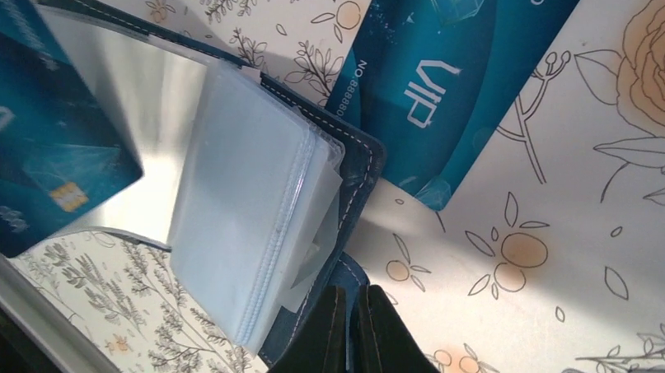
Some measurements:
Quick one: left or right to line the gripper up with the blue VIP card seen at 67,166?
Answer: Left
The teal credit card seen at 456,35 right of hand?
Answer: Yes
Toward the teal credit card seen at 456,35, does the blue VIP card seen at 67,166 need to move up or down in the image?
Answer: Up
